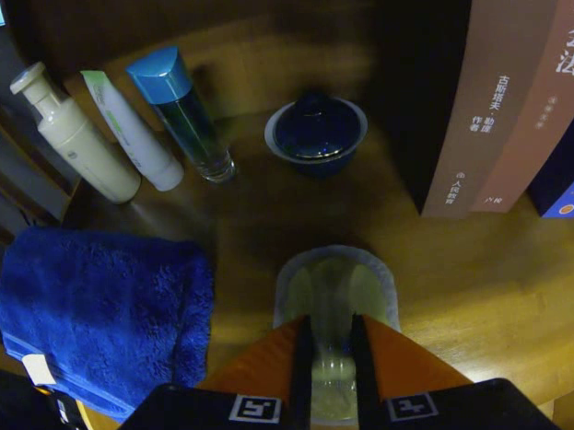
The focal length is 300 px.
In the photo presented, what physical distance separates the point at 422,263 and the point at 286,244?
9.7 centimetres

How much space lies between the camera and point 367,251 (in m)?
0.191

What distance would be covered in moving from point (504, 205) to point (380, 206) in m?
0.096

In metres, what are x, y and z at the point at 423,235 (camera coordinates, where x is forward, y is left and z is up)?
(0.198, -0.095, -0.018)

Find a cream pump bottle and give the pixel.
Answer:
(73, 134)

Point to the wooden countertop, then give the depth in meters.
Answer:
(521,302), 0.151 meters

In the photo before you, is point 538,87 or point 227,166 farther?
point 227,166

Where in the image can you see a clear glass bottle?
(184,116)

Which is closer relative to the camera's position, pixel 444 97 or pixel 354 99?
pixel 444 97

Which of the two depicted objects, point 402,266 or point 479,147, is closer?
point 479,147

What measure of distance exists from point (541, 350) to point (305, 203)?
219 mm

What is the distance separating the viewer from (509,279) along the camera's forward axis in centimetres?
16.2

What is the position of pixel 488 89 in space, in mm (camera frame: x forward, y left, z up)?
(97, -84, 61)

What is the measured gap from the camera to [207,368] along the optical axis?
177 millimetres

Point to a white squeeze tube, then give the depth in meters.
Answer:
(133, 129), 0.206 meters

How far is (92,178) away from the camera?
239mm

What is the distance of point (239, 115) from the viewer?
30.2 cm

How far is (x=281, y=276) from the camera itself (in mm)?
198

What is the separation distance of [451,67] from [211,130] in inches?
6.91

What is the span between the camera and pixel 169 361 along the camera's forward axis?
0.470 ft

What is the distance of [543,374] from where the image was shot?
11.7cm
